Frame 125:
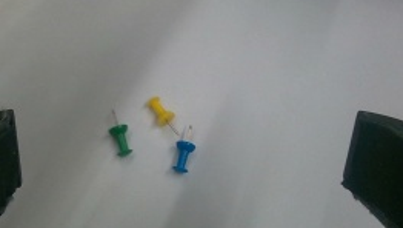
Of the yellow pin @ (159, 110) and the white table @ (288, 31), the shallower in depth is the yellow pin.
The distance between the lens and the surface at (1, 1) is 17.6 cm.
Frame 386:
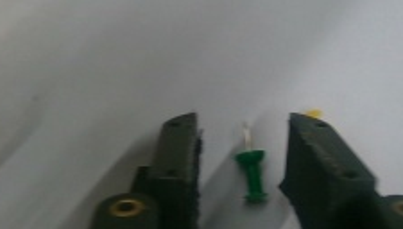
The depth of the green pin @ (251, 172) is 11.1 cm.
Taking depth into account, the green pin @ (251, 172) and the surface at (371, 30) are 7.1 cm apart.
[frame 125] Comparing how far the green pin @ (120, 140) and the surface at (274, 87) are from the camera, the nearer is the green pin @ (120, 140).
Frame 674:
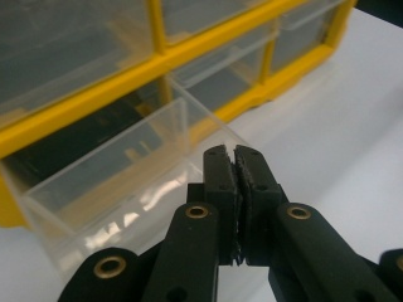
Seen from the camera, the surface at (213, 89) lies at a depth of 26.0 cm.
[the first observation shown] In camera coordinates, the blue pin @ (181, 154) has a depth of 15.4 cm.
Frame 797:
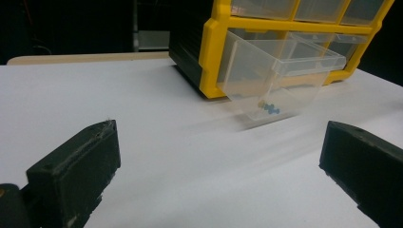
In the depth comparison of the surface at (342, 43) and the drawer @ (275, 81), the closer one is the drawer @ (275, 81).
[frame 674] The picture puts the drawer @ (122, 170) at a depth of 20.0 cm.
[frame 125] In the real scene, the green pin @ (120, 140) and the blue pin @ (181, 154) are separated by 2.9 cm, point to point.
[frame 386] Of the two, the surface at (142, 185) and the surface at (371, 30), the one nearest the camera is the surface at (142, 185).
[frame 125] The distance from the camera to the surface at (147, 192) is 14.6 cm.
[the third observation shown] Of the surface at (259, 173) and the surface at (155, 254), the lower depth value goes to the surface at (155, 254).
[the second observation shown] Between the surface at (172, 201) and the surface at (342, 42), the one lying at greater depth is the surface at (342, 42).
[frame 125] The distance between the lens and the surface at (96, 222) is 13.5 cm.
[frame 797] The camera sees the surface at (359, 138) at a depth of 7.3 cm.
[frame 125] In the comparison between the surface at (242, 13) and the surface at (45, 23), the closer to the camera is the surface at (45, 23).
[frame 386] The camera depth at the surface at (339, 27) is 13.8 cm.
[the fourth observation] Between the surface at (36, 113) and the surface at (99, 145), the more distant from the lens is the surface at (36, 113).
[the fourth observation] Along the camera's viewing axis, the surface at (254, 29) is 28.7 cm out.
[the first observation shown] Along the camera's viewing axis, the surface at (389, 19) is 23.9 cm out.
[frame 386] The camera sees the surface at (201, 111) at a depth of 12.3 cm.
